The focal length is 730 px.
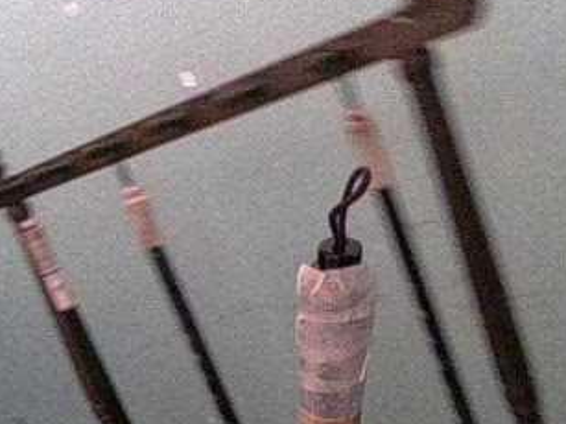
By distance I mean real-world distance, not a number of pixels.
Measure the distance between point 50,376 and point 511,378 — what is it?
2.101 ft

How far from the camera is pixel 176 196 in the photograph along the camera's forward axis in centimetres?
57.0

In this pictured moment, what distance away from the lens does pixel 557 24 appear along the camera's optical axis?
1.211ft

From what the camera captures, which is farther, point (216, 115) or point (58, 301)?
point (58, 301)

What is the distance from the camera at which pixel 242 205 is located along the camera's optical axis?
0.54 m

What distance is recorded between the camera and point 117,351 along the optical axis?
0.70 metres

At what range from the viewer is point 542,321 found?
437 mm

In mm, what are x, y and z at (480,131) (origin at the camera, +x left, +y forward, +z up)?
(-112, 413, 45)

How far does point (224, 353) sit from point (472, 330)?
0.752 feet

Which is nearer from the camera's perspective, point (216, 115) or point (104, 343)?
point (216, 115)

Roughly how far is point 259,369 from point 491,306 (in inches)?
14.74

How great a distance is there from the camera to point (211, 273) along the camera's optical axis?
0.58 metres

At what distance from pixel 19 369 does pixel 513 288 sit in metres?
0.59

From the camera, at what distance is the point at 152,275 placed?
0.62 m

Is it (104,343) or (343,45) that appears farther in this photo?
(104,343)

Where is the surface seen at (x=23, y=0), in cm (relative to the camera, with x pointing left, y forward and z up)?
(20.5, 57.9, 16.6)

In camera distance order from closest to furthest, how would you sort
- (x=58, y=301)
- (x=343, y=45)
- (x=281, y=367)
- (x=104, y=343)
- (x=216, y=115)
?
(x=343, y=45) → (x=216, y=115) → (x=58, y=301) → (x=281, y=367) → (x=104, y=343)

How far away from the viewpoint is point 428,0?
0.22 metres

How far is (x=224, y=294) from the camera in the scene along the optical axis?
0.58 m

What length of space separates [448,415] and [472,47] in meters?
0.26

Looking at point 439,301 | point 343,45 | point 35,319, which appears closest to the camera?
point 343,45

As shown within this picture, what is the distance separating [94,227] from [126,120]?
0.392ft

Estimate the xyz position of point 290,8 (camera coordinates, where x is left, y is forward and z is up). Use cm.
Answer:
(-0.5, 45.1, 12.5)
